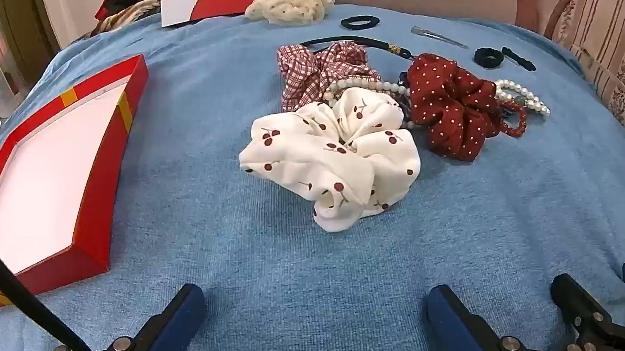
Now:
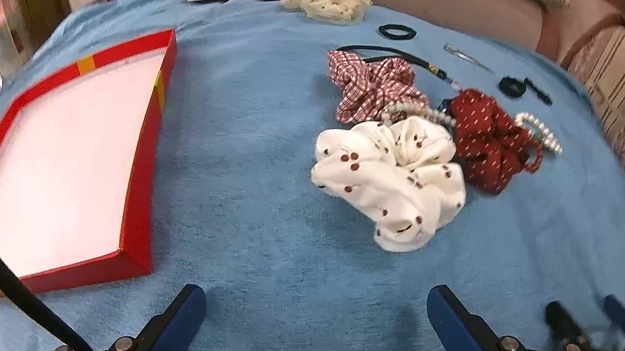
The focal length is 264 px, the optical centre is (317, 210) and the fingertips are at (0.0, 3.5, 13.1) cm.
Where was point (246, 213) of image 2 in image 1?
[190, 211]
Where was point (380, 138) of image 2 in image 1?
[315, 115]
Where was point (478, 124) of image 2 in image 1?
[430, 85]
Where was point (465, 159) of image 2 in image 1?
[424, 127]
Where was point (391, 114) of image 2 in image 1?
[335, 93]
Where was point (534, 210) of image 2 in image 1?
[520, 175]
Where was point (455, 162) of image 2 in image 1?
[405, 129]
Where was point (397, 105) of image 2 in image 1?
[339, 82]
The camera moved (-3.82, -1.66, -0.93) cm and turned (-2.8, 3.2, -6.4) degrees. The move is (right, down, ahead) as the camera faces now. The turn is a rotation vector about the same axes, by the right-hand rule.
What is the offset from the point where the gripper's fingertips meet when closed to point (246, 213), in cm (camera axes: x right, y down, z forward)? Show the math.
Same point in image 1: (190, 211)
Lens distortion: too large to triangulate
Depth by eye: about 13.9 cm
Right of the camera = (x - centre x) * depth / focal length = (246 - 317) * 13.9 / 264 = -3.7 cm
Down from the camera = (y - centre y) * depth / focal length = (213 - 210) * 13.9 / 264 = 0.2 cm
From the fingertips = (right, down, depth) - fingertips = (-3.7, 0.2, 13.9) - (0.0, 3.5, 13.1) = (-3.7, -3.3, 0.8) cm
Would the fingertips close on that exact spot? no
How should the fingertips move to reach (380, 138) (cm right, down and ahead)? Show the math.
Same point in image 1: (315, 115)
Lens distortion: small
Corrected for the turn = (315, 115) rotated by (2.8, -3.2, 6.4) degrees = (312, 100)
Parallax in x = 312 - 380 = -68 px
Pixels from centre = 312 - 317 = -5 px
Depth = (focal length * move right - pixels from centre * move ahead) / parallax = (264 * (-3.82) - (-5) * (-0.93)) / (-68) = (-1008.48 - 4.65) / (-68) = -1013.13 / (-68) = 14.9 cm
Right of the camera: about 3.7 cm
Down from the camera: about -4.3 cm
From the fingertips = (right, down, depth) - fingertips = (3.7, -4.3, 14.9) - (0.0, 3.5, 13.1) = (3.7, -7.8, 1.8) cm
Would the fingertips close on that exact spot? no
